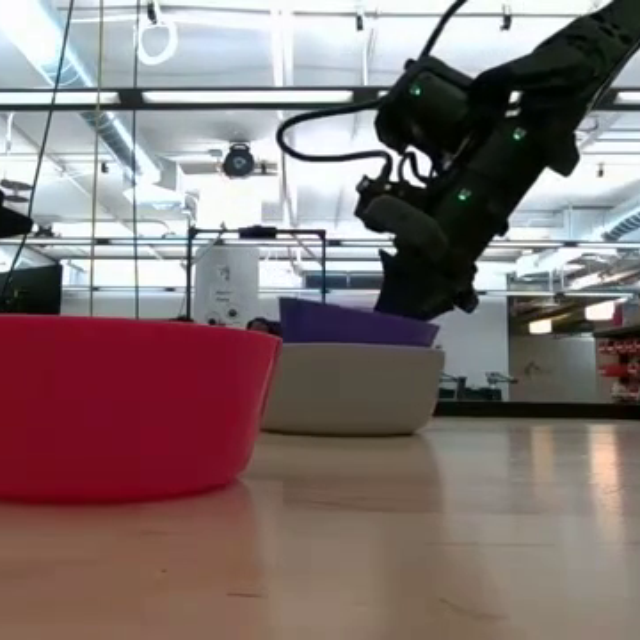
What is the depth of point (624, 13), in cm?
42.9
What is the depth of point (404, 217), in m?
0.383
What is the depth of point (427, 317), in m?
0.466
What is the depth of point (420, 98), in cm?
45.0
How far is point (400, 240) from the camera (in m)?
0.381
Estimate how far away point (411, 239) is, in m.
0.378
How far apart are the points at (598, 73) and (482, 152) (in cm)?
9.4
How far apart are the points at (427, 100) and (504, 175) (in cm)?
8.3
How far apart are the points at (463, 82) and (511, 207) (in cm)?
10.9
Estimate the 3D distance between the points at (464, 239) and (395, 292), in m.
0.066
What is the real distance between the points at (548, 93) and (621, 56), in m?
0.052
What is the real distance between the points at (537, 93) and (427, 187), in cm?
10.3
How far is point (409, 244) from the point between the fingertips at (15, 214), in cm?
26.8
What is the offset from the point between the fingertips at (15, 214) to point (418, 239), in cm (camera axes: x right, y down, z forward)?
27.2, 2.0, -2.3
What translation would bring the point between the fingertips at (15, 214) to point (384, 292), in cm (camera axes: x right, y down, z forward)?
26.5, 5.1, 6.0
